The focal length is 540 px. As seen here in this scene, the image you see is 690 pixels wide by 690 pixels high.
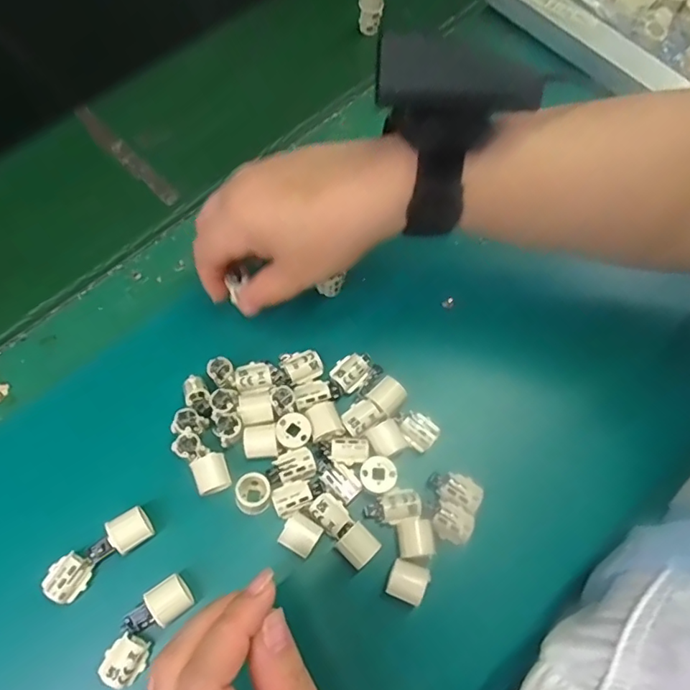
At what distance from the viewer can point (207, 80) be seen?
2.089ft

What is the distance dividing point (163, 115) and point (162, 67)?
5.0 cm

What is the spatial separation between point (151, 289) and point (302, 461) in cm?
16.0

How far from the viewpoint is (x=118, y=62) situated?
0.624 metres

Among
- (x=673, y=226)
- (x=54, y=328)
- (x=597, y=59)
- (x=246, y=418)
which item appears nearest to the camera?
(x=673, y=226)

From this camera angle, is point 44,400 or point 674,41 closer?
point 44,400

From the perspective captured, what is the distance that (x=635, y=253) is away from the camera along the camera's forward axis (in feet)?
0.924

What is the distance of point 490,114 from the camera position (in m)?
0.240

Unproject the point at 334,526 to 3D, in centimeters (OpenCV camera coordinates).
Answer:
(-0.6, 9.9, 28.8)

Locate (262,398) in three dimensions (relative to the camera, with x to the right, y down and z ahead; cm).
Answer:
(-4.9, 3.2, 31.9)

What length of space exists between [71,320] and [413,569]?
0.866 feet

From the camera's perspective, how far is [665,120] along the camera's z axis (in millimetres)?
242

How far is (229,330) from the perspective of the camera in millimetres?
371

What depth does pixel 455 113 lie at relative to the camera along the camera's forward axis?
241 millimetres

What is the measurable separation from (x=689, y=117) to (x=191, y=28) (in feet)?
1.829

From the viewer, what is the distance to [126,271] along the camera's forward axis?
37.0 centimetres

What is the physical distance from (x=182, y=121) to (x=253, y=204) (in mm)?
451

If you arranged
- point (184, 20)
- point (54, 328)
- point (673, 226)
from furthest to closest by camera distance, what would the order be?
point (184, 20)
point (54, 328)
point (673, 226)

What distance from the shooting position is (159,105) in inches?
25.58

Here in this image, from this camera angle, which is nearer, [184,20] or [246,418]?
[246,418]

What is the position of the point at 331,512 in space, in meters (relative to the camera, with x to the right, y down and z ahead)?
(-0.008, 0.092, 0.291)

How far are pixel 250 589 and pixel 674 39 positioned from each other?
50.2 cm

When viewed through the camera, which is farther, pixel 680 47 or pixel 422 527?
pixel 680 47
